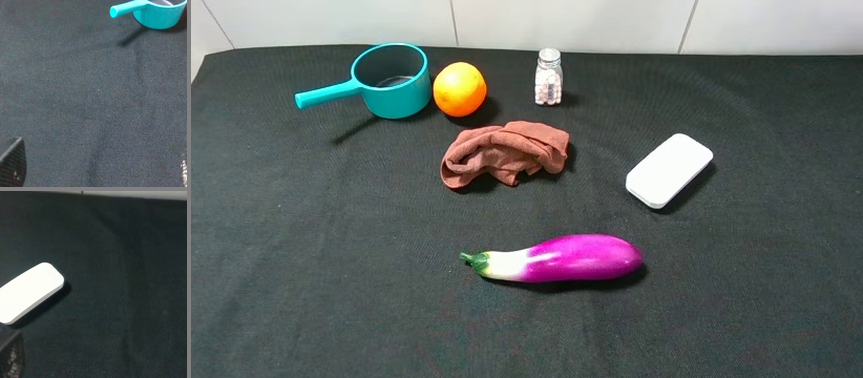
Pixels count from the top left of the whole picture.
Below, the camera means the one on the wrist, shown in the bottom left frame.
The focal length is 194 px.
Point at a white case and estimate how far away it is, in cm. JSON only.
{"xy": [25, 292], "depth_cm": 38.6}
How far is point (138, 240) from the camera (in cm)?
50.5
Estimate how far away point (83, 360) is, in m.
0.357
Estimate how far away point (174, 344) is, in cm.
39.0
